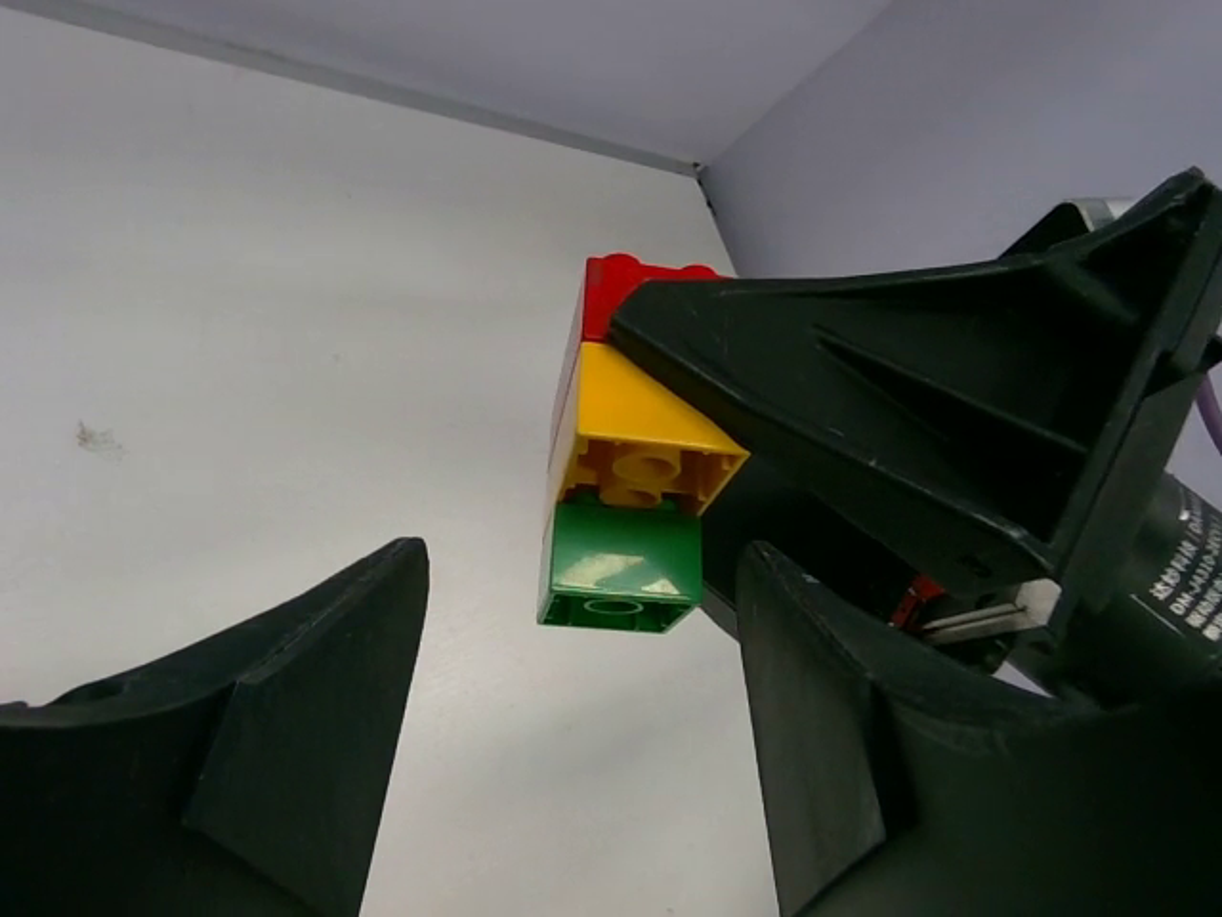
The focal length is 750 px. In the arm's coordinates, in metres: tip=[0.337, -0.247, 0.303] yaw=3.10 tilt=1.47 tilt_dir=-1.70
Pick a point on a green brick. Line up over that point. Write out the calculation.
Green brick: pixel (621, 568)
Where the gripper would land: (575, 555)
Error right in the picture ~ 0.005 m
Error up in the picture ~ -0.004 m
Picture right, in the arm's axes = (cos(yaw), sin(yaw)) = (cos(3.10), sin(3.10)) = (-0.999, 0.042)
Picture up, in the arm's axes = (-sin(yaw), cos(yaw)) = (-0.042, -0.999)
Move = error right * picture right + error up * picture up = 0.005 * (-0.999, 0.042) + (-0.004) * (-0.042, -0.999) = (-0.005, 0.004) m
Goal = tip + move = (0.337, -0.247) + (-0.005, 0.004) = (0.332, -0.243) m
Distance to move = sqrt((-0.005)**2 + 0.004**2) = 0.006 m
Lined up before the move (within 0.02 m)? 0.006 < 0.02, so yes
